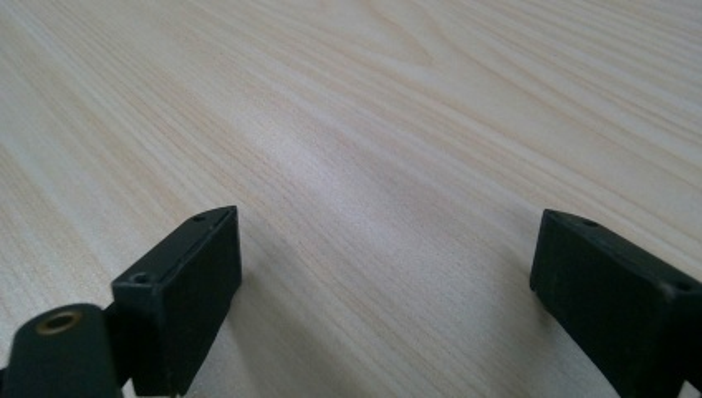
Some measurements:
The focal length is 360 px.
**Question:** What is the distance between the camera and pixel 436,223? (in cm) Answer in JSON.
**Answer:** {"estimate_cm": 11.2}

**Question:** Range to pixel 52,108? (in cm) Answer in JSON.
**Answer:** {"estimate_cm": 13.5}

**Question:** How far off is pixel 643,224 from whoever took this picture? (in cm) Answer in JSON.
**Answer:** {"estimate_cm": 11.1}

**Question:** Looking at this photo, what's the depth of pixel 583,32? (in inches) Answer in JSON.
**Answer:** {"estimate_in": 6.1}

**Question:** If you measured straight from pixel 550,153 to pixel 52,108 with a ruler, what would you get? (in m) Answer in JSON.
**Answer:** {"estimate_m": 0.183}

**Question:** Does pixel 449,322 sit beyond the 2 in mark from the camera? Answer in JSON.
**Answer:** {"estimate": true}

